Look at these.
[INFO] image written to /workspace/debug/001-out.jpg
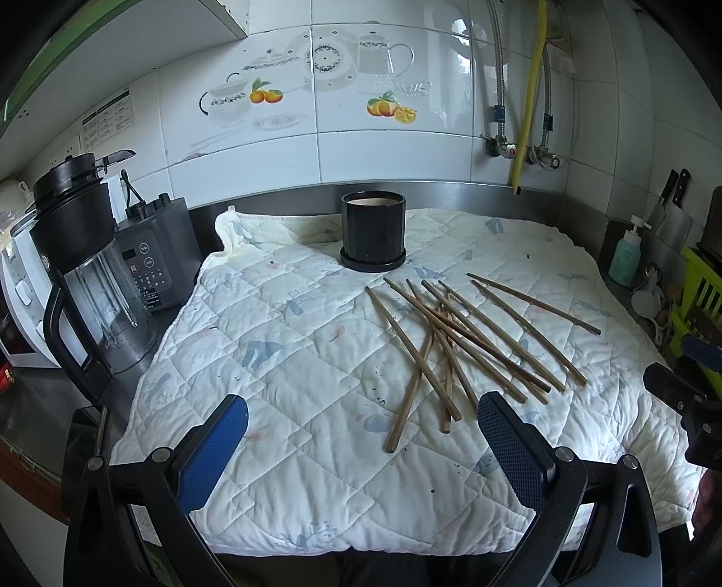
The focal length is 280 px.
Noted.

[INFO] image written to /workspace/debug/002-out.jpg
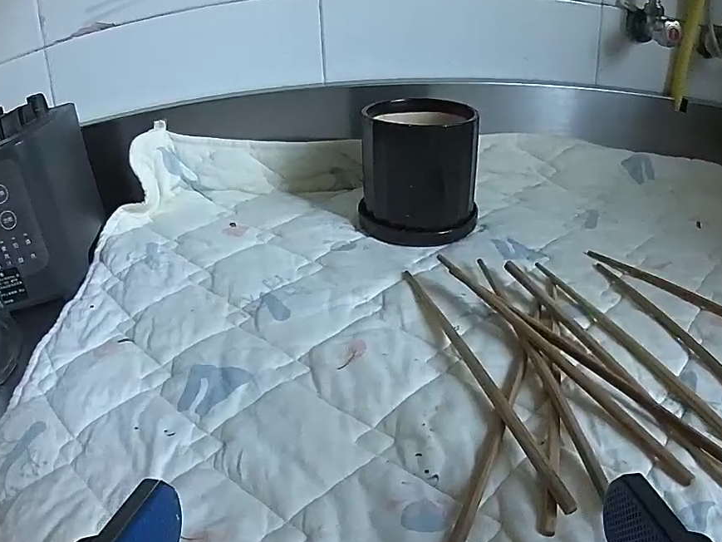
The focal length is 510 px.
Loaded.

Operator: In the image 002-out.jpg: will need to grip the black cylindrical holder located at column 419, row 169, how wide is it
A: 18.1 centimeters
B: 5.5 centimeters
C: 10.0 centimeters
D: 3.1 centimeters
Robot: C
